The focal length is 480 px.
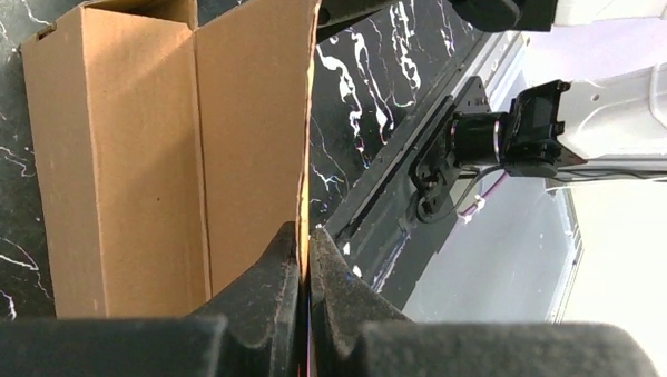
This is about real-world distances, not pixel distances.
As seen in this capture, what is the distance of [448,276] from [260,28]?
1.587 ft

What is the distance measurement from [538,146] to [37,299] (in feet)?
1.46

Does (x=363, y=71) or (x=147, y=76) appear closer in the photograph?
(x=147, y=76)

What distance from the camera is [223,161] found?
0.660 feet

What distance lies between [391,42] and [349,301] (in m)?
0.44

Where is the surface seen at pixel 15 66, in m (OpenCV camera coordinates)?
(-0.164, -0.063, 0.237)

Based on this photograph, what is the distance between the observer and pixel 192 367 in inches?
1.24

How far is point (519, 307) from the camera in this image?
30.93 inches

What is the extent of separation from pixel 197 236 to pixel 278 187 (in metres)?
0.06

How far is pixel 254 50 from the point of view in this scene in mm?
179

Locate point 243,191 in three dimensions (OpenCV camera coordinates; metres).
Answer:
(-0.037, 0.001, 0.194)

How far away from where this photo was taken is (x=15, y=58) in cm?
23.7

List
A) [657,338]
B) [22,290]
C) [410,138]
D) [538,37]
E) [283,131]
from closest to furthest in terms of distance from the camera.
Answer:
[283,131] → [22,290] → [410,138] → [538,37] → [657,338]

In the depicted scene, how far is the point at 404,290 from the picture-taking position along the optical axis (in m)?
0.52

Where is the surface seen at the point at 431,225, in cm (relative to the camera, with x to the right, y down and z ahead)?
(11.2, 4.2, 56.1)

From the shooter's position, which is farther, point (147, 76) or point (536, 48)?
point (536, 48)

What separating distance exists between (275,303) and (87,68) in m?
0.14

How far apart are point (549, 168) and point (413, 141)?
0.461 feet

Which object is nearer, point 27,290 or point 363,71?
point 27,290

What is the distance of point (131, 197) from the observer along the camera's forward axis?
7.78 inches

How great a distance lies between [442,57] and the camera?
0.57 m

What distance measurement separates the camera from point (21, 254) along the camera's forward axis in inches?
9.59

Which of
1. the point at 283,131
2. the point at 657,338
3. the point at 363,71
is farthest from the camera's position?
the point at 657,338
